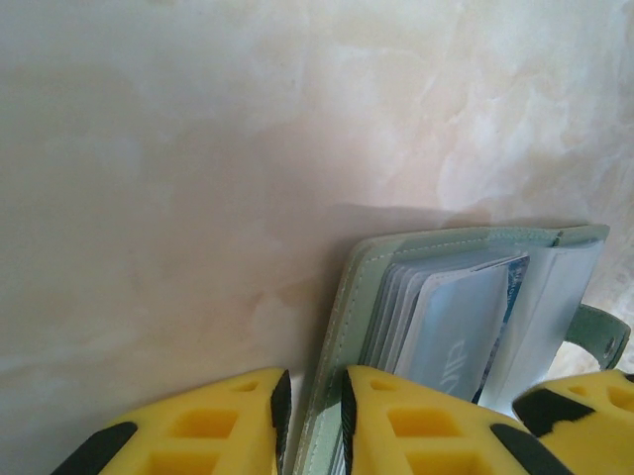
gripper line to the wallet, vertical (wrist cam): up 0.002 meters
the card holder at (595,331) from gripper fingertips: 0.187 meters
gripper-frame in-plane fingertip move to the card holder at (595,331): right 0.150 meters, down 0.061 meters
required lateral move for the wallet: right
